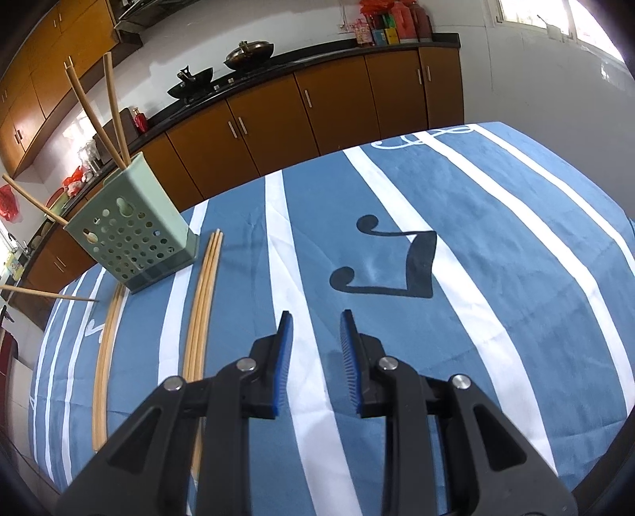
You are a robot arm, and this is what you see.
How far is the spot at x=256, y=199 from where the picture was taken (inches)? No need to be exact.

13 inches

What depth would a depth sensor at the camera report for the spot at x=302, y=435 (inches)? No need to be exact.

5 inches

Which is farther away in this picture, the spot at x=230, y=452 or the spot at x=471, y=226?

the spot at x=471, y=226

Looking at this photo, what's the depth of the spot at x=127, y=261 (inches)? No need to be exact.

9 inches

Tell me how far into the scene the spot at x=338, y=97 sits, measured from the camera. Measure in inches. No need to be exact.

45 inches

